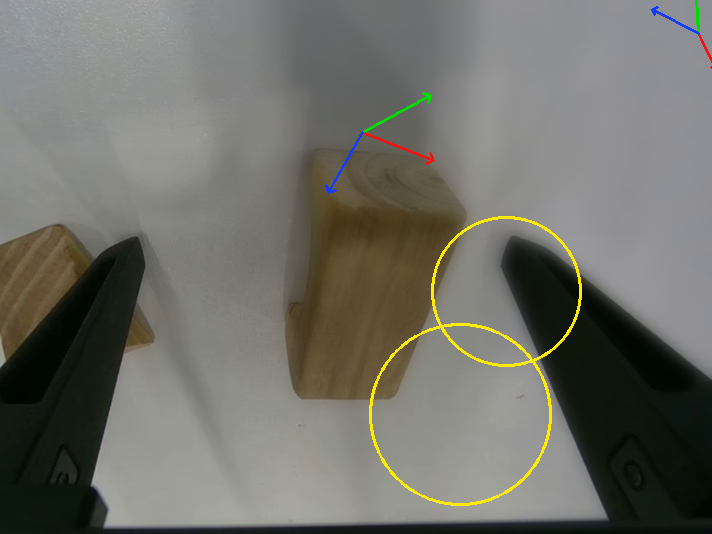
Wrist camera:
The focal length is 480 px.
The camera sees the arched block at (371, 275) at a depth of 107 mm.
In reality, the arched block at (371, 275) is 30 mm wide.
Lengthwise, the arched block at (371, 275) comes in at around 66 mm.
